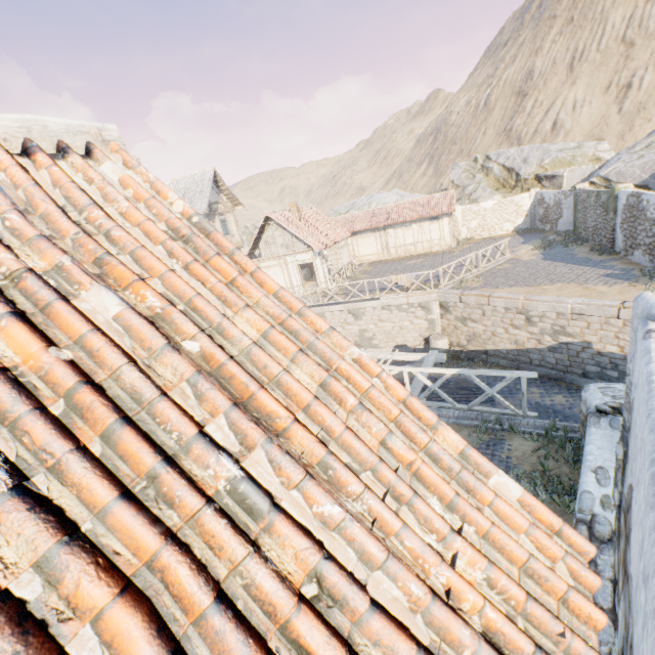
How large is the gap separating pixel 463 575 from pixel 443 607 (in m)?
0.28

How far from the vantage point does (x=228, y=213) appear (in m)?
26.4

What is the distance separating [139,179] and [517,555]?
10.9 ft

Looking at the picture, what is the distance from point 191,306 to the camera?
1.82m

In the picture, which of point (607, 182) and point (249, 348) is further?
point (607, 182)

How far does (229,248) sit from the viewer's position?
89.7 inches

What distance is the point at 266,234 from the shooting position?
2281cm

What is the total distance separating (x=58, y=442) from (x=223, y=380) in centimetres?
66

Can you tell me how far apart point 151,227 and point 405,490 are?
2094mm

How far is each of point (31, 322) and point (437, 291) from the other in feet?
56.4

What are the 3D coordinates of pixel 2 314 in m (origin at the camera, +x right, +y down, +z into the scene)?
(-1.27, -0.05, 1.28)

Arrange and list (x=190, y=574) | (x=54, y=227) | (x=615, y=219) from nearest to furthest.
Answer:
(x=190, y=574), (x=54, y=227), (x=615, y=219)

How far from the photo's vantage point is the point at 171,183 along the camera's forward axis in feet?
84.0

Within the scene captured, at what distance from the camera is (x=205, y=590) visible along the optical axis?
995 millimetres

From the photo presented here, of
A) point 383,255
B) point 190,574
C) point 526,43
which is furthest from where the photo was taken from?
point 526,43

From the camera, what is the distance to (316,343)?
2.00 m

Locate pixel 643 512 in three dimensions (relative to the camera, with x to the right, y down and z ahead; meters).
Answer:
(2.28, 1.33, 2.37)

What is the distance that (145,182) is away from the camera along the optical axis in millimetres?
2420

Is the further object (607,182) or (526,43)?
(526,43)

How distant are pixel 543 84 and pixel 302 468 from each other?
7080 cm

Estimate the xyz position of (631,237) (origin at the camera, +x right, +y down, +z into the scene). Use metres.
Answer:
(13.97, -4.11, 15.02)

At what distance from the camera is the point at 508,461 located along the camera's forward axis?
245 inches

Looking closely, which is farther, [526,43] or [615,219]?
[526,43]
